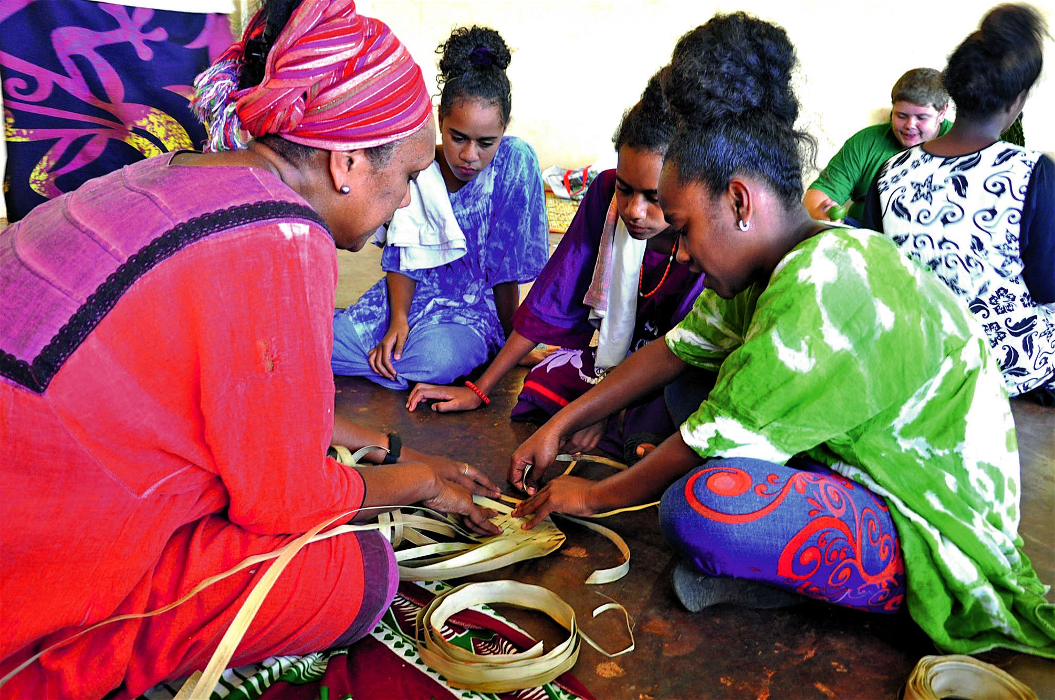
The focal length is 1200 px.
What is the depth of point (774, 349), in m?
1.627
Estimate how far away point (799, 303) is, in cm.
162.6
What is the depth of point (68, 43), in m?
2.529
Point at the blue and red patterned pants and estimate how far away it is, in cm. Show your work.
Pixel: (788, 531)
Opposite edges: (664, 496), (902, 565)
Apparent size = √((902 − 664)² + (565 − 496)²) = 248 px
Physical size ≈ 34.8 cm
Distance from the camera = focal length × physical size / apparent size = 1200 × 34.8 / 248 = 168.4 cm
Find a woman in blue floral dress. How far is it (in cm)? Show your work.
Pixel: (490, 225)
Opposite edges: (404, 387), (505, 45)
Apparent size = √((505 − 404)² + (387 − 45)²) = 357 px
Physical size ≈ 83.4 cm
Distance from the camera = focal length × physical size / apparent size = 1200 × 83.4 / 357 = 280.3 cm
